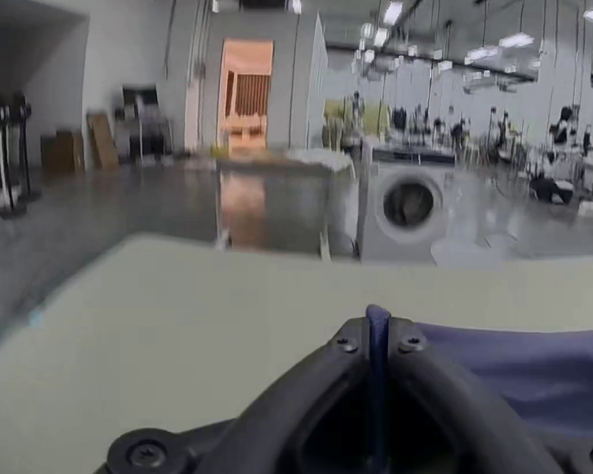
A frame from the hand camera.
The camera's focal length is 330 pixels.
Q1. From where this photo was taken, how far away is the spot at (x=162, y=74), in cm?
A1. 578.8 cm

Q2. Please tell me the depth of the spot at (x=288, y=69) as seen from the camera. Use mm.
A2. 6266 mm

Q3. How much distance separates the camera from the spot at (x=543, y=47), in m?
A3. 4.931 m

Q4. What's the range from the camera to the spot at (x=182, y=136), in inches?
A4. 244.5 in

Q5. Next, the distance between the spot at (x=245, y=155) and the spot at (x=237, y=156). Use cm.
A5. 7.2 cm

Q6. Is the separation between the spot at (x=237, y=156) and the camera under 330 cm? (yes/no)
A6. yes

